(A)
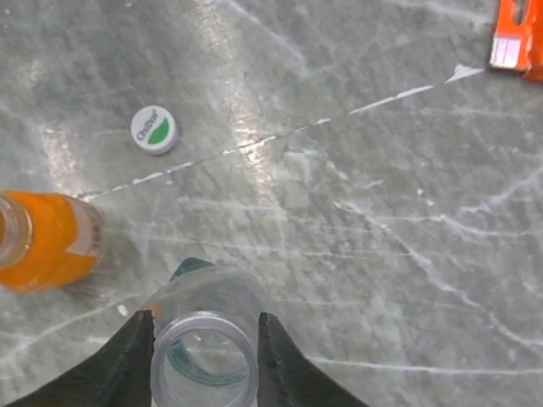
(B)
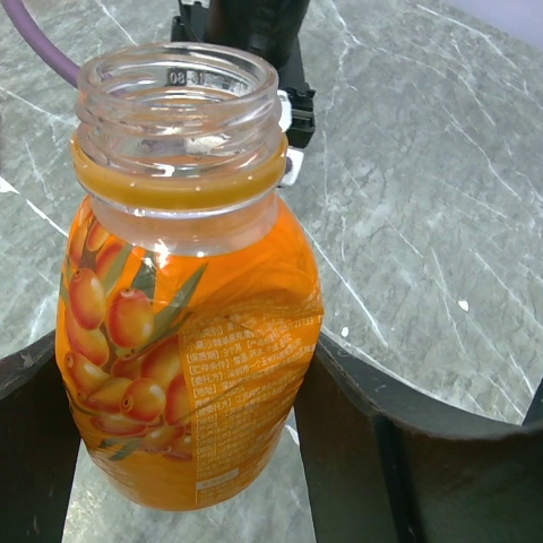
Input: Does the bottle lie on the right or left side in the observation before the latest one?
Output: Left
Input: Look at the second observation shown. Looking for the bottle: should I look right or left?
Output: Left
